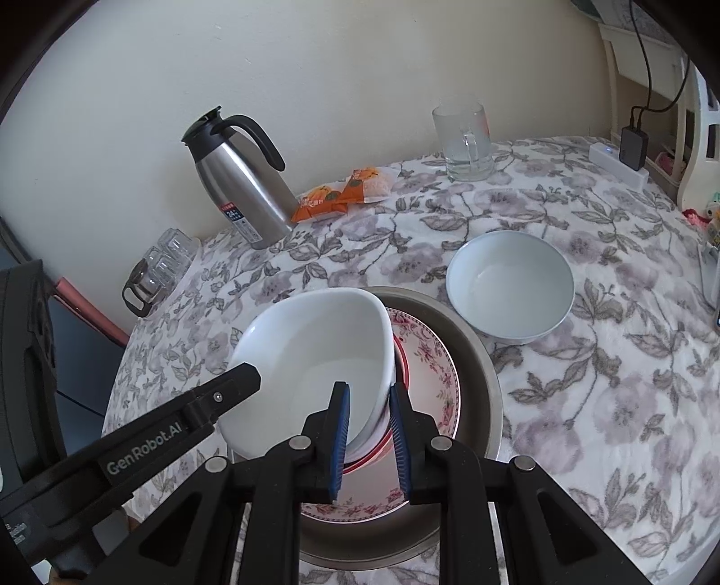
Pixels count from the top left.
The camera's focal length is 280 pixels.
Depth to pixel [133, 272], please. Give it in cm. Looks like 54.3 cm.
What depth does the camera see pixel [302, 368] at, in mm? The depth is 192 mm.
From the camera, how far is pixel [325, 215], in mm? I'd estimate 446 mm.
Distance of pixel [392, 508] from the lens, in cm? It's roughly 14.5 cm from the lens.
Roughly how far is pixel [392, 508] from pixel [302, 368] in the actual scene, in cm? 11.5 cm
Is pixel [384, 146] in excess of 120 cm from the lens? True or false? false
